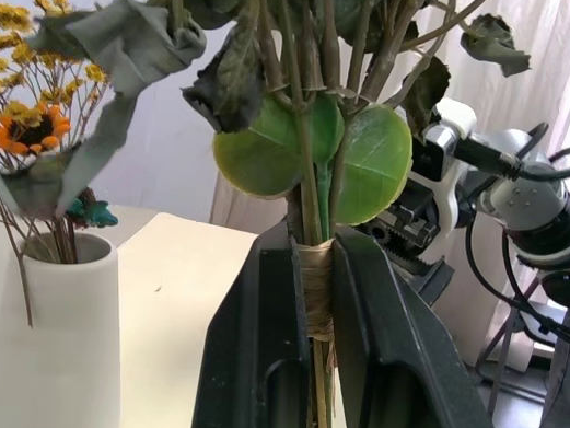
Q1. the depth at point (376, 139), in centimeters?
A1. 9.4 cm

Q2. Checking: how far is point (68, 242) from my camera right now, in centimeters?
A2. 23.9 cm

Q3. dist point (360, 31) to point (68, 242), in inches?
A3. 8.4 in

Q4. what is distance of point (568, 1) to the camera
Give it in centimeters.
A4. 130.4 cm

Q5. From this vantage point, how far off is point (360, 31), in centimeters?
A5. 8.5 cm

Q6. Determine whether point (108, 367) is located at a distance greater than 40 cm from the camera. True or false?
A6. false

